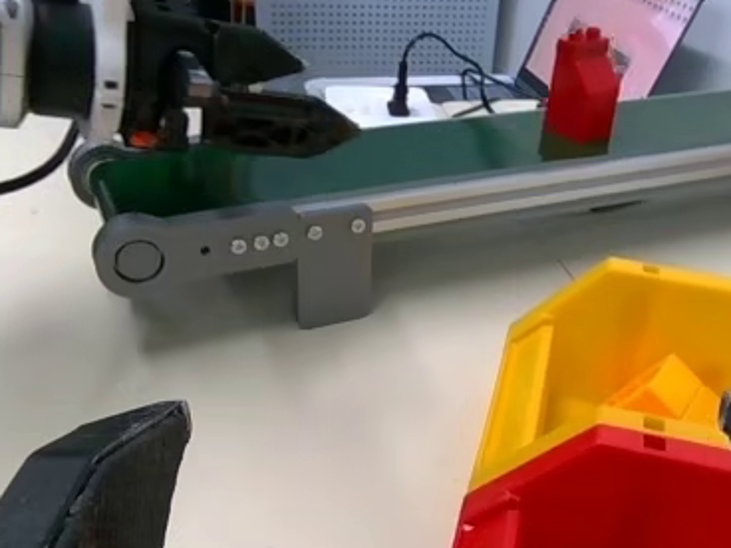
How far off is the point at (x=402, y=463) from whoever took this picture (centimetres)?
34.5 cm
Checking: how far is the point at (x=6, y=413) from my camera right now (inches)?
14.3 in
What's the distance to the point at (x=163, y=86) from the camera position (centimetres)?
35.2 cm
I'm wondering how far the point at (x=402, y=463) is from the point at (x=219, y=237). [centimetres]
13.9 cm
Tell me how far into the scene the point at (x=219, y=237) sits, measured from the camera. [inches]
15.0 in
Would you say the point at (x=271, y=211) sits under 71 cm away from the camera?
yes
